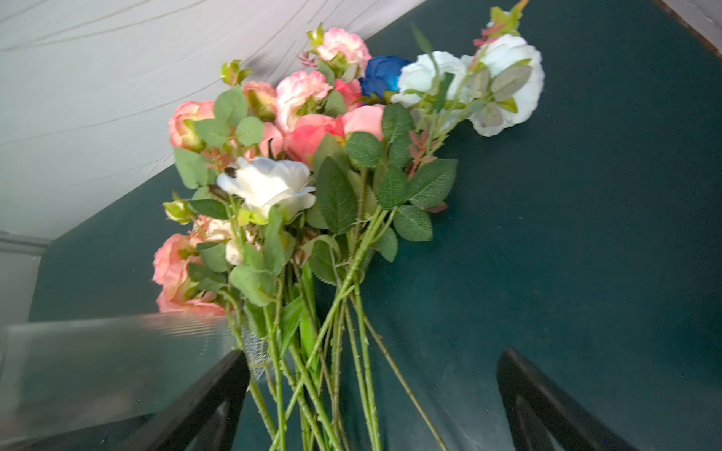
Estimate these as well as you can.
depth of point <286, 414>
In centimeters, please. Maybe 23.9 cm.
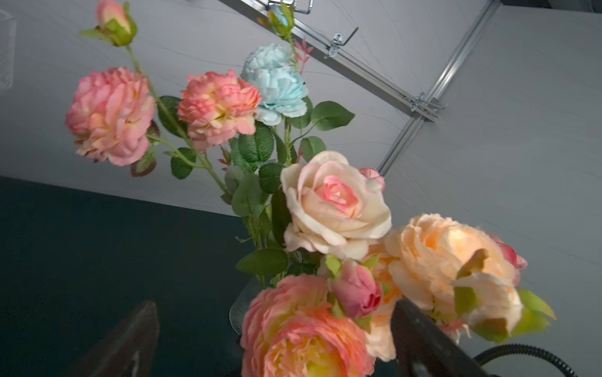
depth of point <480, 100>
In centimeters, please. Maybe 89.1 cm.
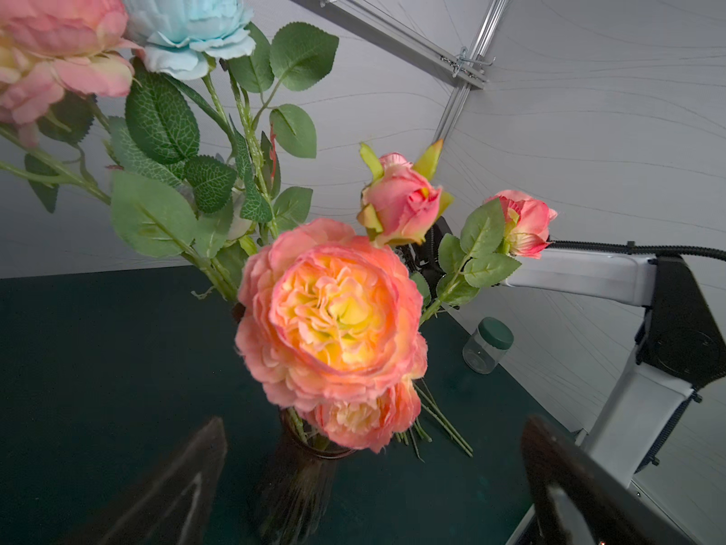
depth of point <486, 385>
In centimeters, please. Maybe 71.5 cm.
